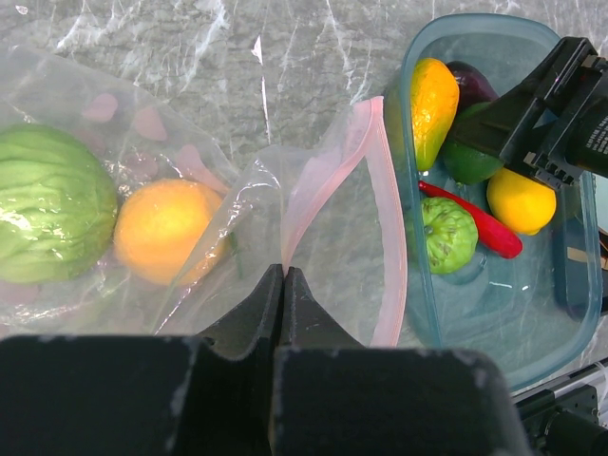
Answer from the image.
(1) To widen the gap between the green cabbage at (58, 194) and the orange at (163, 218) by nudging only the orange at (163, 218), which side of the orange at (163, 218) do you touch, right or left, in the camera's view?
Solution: left
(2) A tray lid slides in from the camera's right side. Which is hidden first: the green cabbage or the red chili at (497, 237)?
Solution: the red chili
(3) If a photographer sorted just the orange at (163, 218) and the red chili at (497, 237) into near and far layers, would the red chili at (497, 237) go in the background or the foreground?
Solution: the background
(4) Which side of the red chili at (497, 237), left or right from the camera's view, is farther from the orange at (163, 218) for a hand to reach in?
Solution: right
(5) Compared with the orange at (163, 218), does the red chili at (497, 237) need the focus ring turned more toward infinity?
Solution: yes
